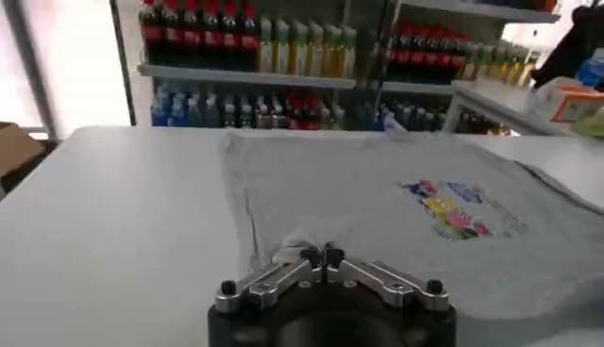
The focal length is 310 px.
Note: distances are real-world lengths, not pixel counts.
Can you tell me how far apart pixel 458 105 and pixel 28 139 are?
7.185 ft

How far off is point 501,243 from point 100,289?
458 millimetres

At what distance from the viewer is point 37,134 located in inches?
70.56

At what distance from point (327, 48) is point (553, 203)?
3.464 feet

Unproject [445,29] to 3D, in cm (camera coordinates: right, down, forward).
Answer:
(69.6, -72.1, 150.5)

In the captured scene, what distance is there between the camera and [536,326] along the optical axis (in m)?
0.295

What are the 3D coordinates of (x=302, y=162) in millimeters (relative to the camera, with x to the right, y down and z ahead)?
(-1, -25, 527)

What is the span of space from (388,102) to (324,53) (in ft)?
1.640

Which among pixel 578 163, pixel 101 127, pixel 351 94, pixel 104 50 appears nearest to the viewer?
pixel 101 127

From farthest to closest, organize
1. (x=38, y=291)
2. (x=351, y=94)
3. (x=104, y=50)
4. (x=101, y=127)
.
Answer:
(x=104, y=50) > (x=351, y=94) > (x=101, y=127) > (x=38, y=291)

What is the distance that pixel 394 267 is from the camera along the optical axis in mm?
342

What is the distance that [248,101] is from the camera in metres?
1.449

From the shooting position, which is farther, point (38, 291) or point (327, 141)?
point (327, 141)

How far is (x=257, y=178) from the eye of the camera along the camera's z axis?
0.467m

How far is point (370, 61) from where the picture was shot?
1293 millimetres

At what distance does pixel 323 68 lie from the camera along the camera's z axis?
1.361 m

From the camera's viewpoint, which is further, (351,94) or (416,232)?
(351,94)

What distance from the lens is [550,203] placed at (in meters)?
0.511

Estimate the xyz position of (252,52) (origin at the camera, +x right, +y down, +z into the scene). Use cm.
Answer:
(-20.9, -51.8, 128.4)

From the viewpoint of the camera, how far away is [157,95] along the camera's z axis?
1.365m

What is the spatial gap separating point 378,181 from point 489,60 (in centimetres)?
139.6

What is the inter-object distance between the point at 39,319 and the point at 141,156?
11.13 inches

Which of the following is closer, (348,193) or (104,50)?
(348,193)
